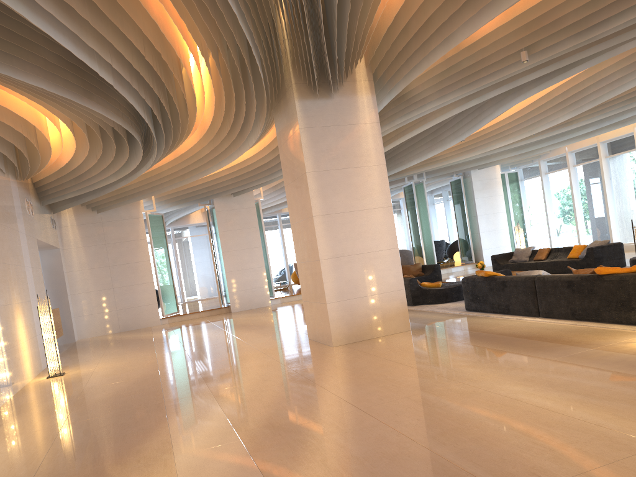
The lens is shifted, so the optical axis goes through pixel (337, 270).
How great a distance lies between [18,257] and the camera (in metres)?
9.72

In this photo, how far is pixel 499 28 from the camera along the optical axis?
7381mm

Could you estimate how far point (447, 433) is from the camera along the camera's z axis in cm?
369

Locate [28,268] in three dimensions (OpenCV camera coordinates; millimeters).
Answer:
(-5842, -43, 10419)

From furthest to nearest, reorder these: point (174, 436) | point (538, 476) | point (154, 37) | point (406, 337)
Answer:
point (406, 337), point (154, 37), point (174, 436), point (538, 476)

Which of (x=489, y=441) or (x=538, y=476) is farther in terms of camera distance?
(x=489, y=441)

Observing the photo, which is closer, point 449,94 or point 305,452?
point 305,452

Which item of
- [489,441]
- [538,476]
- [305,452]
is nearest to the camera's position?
[538,476]

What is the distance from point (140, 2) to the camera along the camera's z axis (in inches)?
222

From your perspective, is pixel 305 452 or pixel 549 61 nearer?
pixel 305 452

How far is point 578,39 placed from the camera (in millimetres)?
7068

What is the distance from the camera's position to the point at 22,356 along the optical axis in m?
8.80

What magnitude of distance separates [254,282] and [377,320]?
9.60 metres

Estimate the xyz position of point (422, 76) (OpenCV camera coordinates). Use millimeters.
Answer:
(1377, -3138, 8927)

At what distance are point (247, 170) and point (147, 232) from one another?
1084 centimetres

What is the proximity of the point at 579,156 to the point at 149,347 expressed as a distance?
49.1 ft

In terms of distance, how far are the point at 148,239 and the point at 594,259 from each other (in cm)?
1777

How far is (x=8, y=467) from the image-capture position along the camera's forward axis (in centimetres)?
445

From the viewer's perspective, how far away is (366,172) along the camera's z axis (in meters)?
8.06

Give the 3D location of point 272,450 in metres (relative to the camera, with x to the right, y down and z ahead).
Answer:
(-0.45, 1.27, 3.89)

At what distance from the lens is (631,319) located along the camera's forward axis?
609 cm

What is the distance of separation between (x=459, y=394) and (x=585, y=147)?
1608 centimetres

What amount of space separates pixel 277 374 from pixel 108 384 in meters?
2.69
